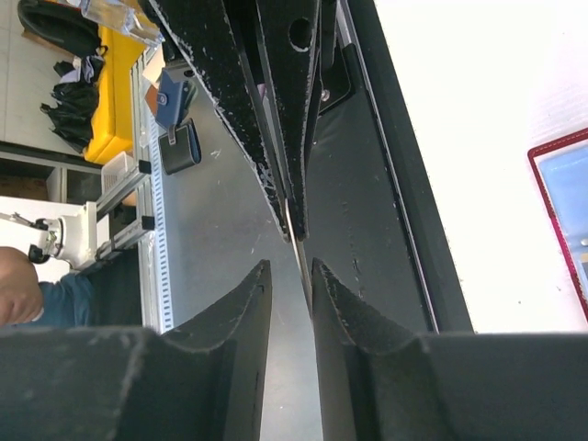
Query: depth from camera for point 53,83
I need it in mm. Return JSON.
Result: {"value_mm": 2317}
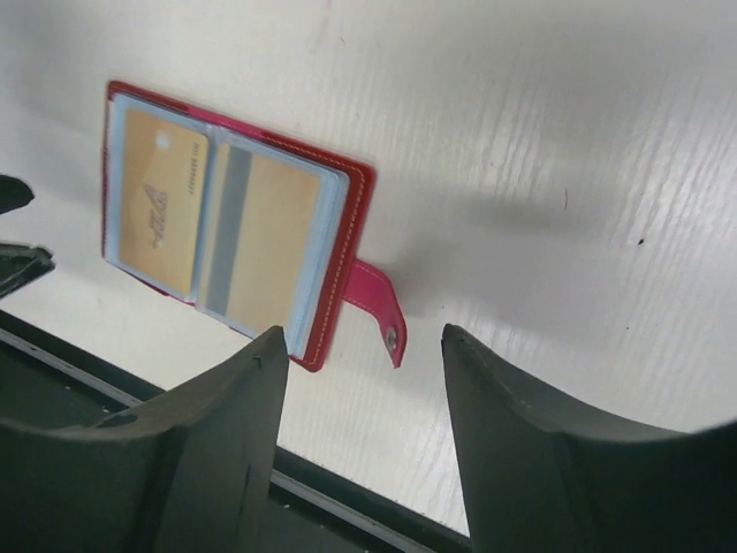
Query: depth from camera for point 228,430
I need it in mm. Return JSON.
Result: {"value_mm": 86}
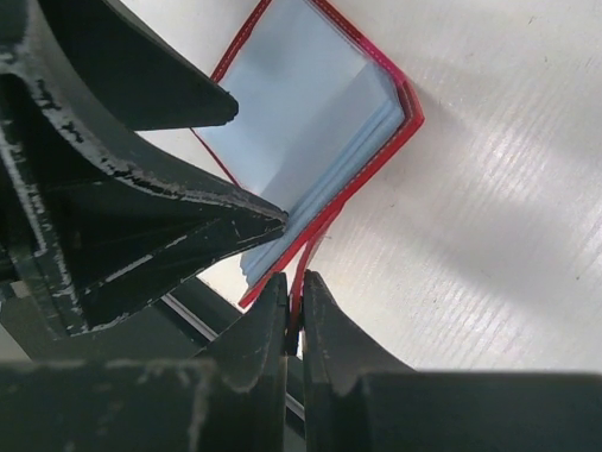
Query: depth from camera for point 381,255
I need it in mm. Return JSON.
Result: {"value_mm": 227}
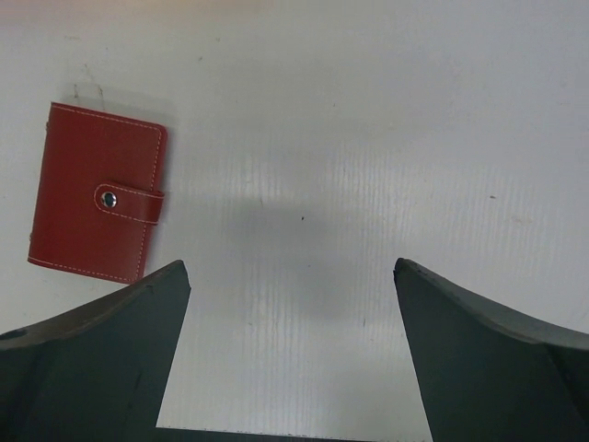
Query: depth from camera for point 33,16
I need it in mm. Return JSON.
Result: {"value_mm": 240}
